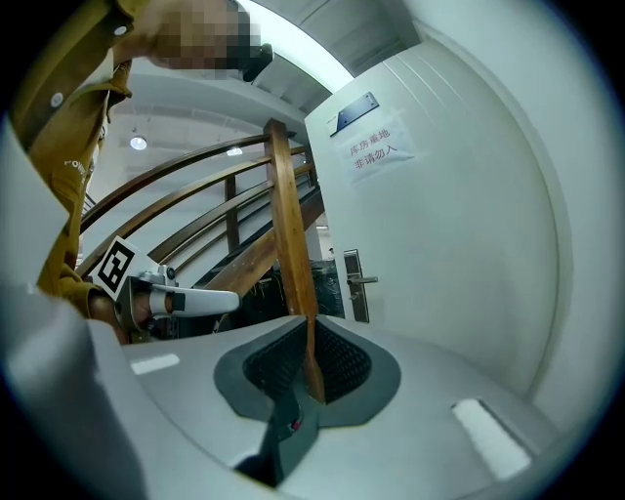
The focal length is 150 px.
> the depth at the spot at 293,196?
about 1013 mm
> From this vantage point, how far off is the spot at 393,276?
about 533 mm
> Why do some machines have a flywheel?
A flywheel stores energy as it spins, which helps keep the machine's speed steady.
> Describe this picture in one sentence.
A fisheye view over a gripper's dark jaws shows a person in a mustard-coloured top on the left, wooden railings in the middle, and a pale panel with a paper notice in red writing on the right.
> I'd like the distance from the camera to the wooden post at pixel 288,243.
about 925 mm
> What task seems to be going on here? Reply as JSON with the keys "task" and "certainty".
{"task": "moving around with hand-held grippers near a staircase, with no object clearly being handled", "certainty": "low"}
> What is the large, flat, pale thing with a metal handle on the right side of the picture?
A white door
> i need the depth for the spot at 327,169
about 703 mm
